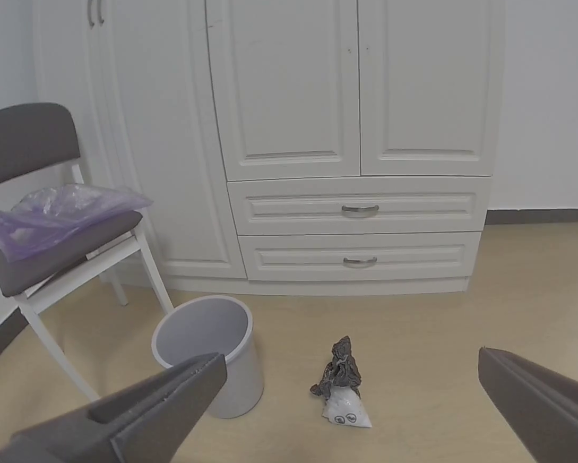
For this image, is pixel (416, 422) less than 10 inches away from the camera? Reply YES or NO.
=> NO
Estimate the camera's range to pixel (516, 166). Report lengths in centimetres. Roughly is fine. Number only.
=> 108
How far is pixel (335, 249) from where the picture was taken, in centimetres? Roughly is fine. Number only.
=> 87
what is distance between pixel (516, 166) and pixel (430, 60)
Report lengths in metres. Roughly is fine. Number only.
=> 0.97
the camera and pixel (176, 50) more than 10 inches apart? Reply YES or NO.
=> YES
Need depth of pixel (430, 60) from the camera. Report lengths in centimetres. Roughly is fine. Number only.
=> 55
